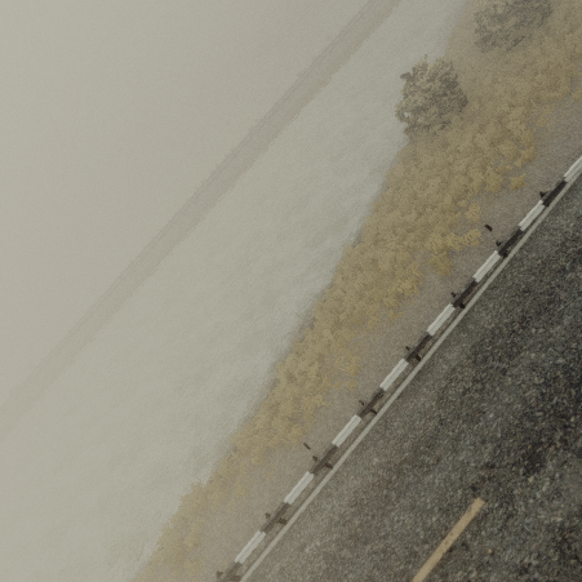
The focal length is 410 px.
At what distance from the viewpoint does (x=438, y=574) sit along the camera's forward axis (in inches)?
329

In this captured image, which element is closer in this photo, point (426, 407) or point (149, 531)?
point (426, 407)

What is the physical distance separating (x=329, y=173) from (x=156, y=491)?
1880cm

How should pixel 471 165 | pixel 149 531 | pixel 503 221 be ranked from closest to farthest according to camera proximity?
pixel 503 221 → pixel 471 165 → pixel 149 531

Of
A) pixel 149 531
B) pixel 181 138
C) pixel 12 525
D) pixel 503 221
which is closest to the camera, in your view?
pixel 503 221

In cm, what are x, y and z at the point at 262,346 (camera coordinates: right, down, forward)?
(-123, 250, 1903)

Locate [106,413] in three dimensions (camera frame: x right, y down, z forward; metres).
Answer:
(-11.52, 7.69, 27.40)

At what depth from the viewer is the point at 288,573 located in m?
10.9

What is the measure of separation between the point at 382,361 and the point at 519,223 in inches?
228

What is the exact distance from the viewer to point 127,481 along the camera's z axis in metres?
20.7

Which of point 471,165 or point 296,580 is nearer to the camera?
point 296,580

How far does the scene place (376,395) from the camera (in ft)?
36.8

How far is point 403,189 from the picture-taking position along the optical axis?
17836 millimetres

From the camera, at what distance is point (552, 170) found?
41.0ft

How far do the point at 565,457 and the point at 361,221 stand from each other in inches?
518

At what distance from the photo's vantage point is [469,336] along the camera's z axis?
11.1 meters

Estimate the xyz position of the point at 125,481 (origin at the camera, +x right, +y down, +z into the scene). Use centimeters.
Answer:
(-781, 911, 2077)

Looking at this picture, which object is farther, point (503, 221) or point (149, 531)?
point (149, 531)

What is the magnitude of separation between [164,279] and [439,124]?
83.4 ft

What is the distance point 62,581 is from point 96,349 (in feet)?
66.3
